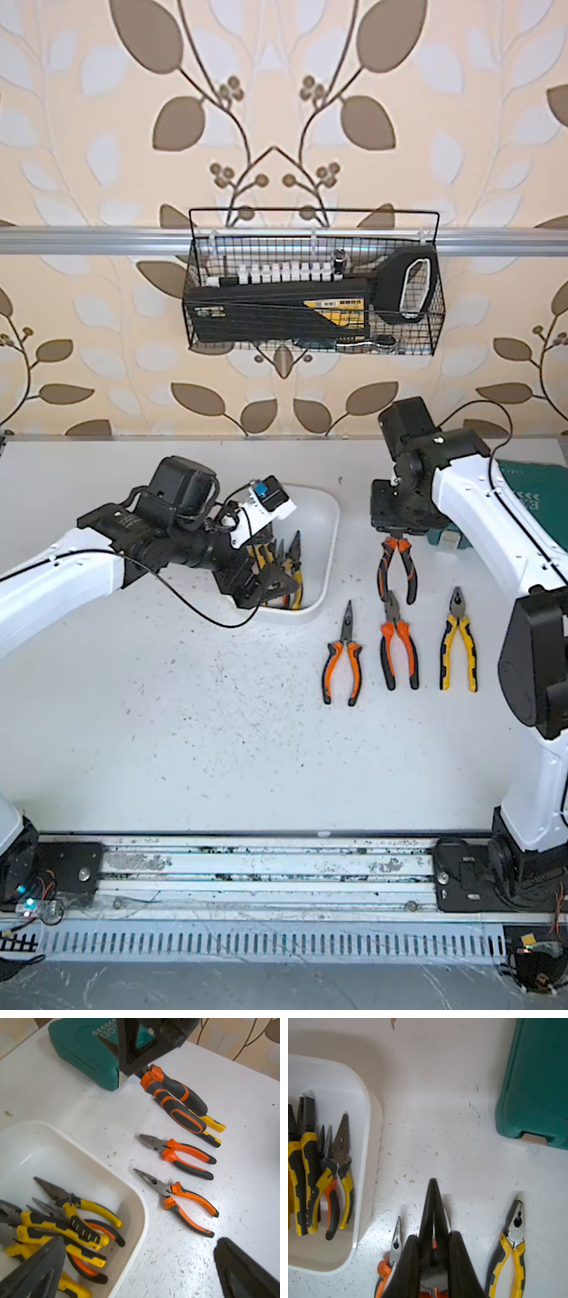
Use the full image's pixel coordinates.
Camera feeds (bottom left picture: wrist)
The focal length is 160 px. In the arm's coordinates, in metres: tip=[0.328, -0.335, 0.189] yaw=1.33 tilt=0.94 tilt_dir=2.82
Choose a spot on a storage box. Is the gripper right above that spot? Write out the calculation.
Storage box: pixel (17, 1152)
Where the gripper would land: (128, 1242)
Offset right in the image ≈ -0.193 m
Offset up in the image ≈ 0.127 m
Image right, in the arm's axes = (cos(yaw), sin(yaw)) = (cos(1.33), sin(1.33)) = (0.238, 0.971)
Image up, in the arm's axes = (-sin(yaw), cos(yaw)) = (-0.971, 0.238)
Move = offset right × image right + offset up × image up = -0.193 × (0.238, 0.971) + 0.127 × (-0.971, 0.238) = (-0.169, -0.157) m
Goal = tip + move = (0.328, -0.335) + (-0.169, -0.157) = (0.159, -0.492) m
Length of the move = √((-0.169)² + (-0.157)²) = 0.231 m
Lined up (within 0.02 m)? 0.231 ≥ 0.02, so no
